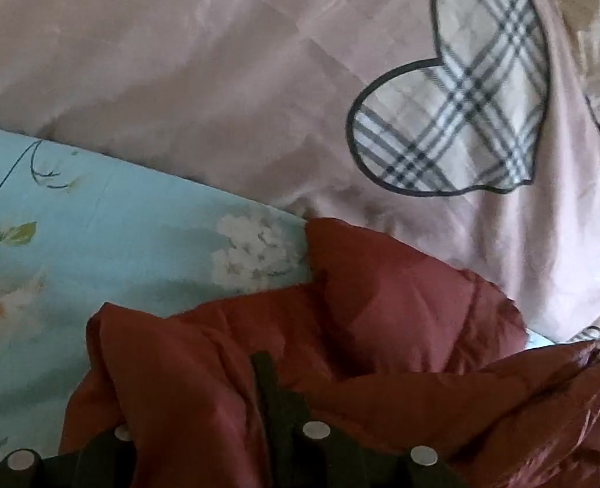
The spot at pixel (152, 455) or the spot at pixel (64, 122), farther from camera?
the spot at pixel (64, 122)
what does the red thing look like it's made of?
it looks like a smooth, puffy synthetic fabric, maybe nylon or polyester.
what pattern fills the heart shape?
black, grey and white plaid
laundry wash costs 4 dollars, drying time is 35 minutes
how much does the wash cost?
4 dollars
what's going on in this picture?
a dark red padded garment is lying on a light blue floral sheet, next to a pinkish fabric with a big heart on it, with dark gripper parts along the bottom edge.
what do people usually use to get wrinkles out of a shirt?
an iron or a steamer
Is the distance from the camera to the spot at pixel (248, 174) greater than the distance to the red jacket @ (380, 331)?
yep
